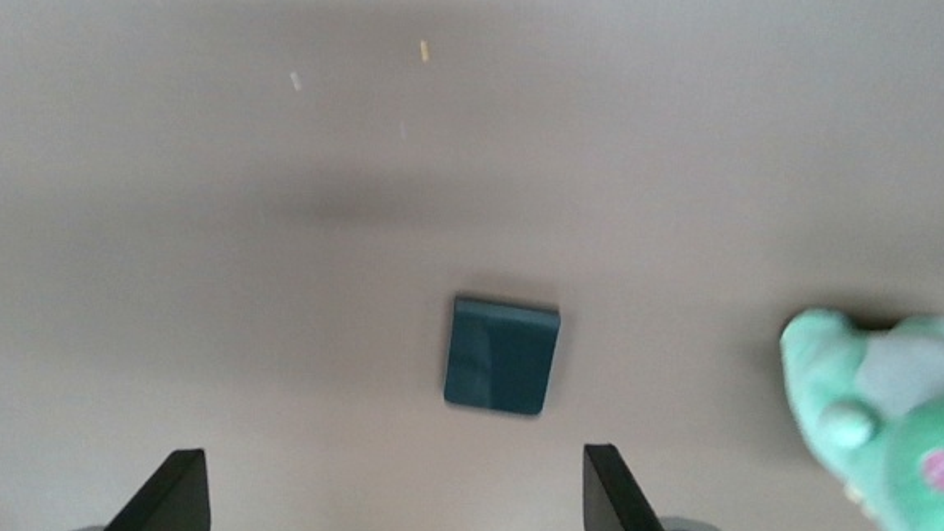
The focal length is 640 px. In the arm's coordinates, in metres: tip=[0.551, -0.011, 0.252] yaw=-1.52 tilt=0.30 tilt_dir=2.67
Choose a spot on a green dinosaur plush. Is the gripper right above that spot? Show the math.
Green dinosaur plush: pixel (874, 397)
Spot straight below the gripper: (478, 173)
Error right in the image ≈ 0.214 m
Error up in the image ≈ -0.088 m
Image right, in the arm's axes = (cos(yaw), sin(yaw)) = (cos(-1.52), sin(-1.52)) = (0.051, -0.999)
Image up, in the arm's axes = (-sin(yaw), cos(yaw)) = (0.999, 0.051)
Move = error right × image right + error up × image up = 0.214 × (0.051, -0.999) + (-0.088) × (0.999, 0.051) = (-0.077, -0.218) m
New position = tip + move = (0.551, -0.011) + (-0.077, -0.218) = (0.474, -0.229) m
Length of the move = √((-0.077)² + (-0.218)²) = 0.231 m
Lined up (within 0.02 m)? 0.231 ≥ 0.02, so no
